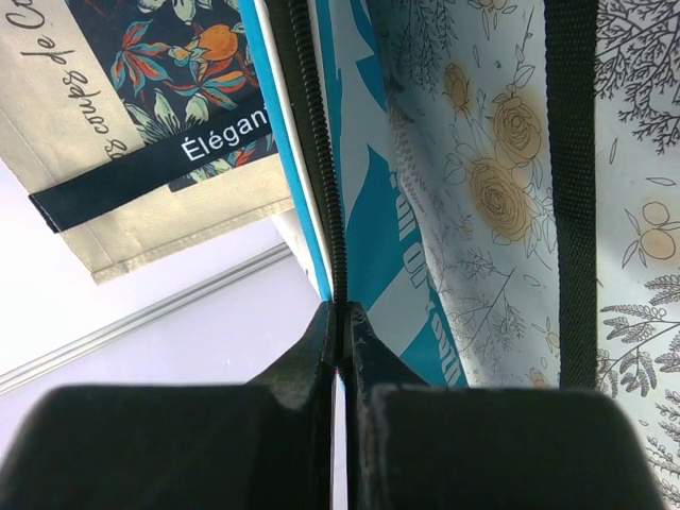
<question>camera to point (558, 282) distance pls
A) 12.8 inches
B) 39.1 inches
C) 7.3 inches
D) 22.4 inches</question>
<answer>C) 7.3 inches</answer>
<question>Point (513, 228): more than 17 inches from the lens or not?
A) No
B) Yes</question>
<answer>A) No</answer>
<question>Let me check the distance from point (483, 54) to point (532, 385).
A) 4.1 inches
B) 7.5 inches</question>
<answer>B) 7.5 inches</answer>
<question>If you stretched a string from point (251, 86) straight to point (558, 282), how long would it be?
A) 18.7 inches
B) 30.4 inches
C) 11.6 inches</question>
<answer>C) 11.6 inches</answer>
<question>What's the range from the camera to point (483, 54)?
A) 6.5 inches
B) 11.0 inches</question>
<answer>A) 6.5 inches</answer>
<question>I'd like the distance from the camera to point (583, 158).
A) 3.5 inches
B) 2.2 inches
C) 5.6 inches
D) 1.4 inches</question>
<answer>C) 5.6 inches</answer>
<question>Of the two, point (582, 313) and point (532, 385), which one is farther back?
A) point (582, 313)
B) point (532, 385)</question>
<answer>B) point (532, 385)</answer>
